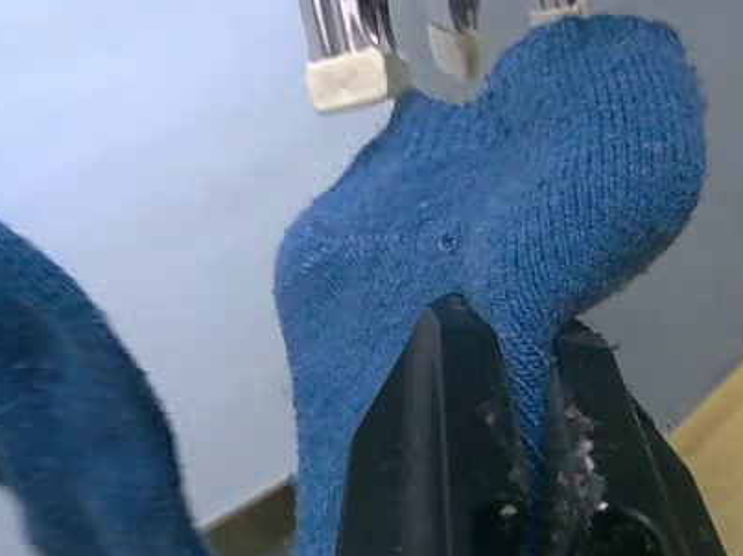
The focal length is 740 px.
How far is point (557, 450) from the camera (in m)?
0.071
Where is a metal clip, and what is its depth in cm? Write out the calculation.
Location: (354, 63)
Edge pixels: (307, 35), (389, 23)
Span in the image = √((389 − 307)² + (35 − 23)²) = 83 px
True span ≈ 1.7 cm
Depth = focal length × true span / span in the image = 740 × 1.7 / 83 = 15.2 cm
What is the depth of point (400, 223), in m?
0.125
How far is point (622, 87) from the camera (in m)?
0.092
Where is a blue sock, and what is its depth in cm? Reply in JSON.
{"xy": [528, 197], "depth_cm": 9.1}
